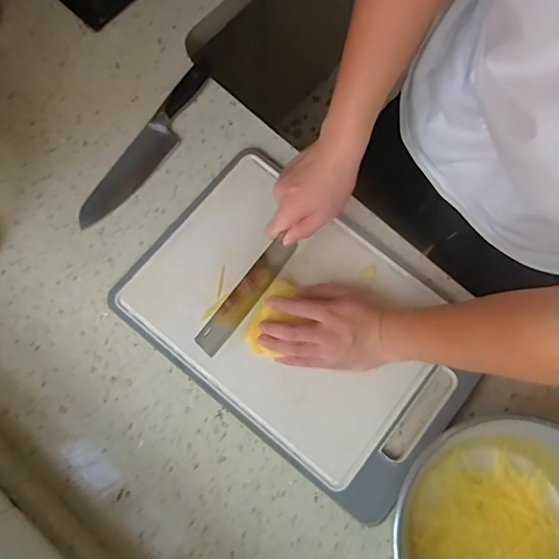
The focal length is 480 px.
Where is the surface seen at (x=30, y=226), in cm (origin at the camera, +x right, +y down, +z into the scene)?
(-32.9, -7.0, 63.4)

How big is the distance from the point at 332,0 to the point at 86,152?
2.951 feet

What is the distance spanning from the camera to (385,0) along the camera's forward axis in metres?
0.425

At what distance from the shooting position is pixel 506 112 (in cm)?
38.4

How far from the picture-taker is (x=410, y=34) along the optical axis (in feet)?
1.456

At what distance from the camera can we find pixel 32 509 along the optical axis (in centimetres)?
50.9

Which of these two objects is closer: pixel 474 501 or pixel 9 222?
pixel 474 501

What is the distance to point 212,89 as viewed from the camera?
68.8 cm

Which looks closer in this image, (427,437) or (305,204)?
(305,204)

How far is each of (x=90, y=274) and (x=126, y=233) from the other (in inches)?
2.75

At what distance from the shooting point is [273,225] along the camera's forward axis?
535mm

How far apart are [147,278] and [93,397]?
0.159 m

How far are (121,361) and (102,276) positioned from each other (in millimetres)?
114

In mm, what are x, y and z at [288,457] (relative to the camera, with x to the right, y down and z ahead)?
(11, 214, 575)

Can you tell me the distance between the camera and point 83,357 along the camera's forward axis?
597 mm

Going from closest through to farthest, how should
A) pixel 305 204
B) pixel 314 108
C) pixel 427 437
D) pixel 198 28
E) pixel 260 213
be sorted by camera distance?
pixel 305 204, pixel 427 437, pixel 260 213, pixel 198 28, pixel 314 108

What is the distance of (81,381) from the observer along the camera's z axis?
59.1 centimetres

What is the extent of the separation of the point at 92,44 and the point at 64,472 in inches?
23.19

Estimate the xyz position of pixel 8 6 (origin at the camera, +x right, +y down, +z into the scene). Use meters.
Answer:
(-0.401, -0.402, 0.708)

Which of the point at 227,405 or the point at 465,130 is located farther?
the point at 227,405

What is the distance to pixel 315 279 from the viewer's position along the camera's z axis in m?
0.627

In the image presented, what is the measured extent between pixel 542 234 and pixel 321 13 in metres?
0.983

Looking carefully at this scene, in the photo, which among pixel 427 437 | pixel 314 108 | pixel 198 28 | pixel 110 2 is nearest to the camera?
pixel 427 437
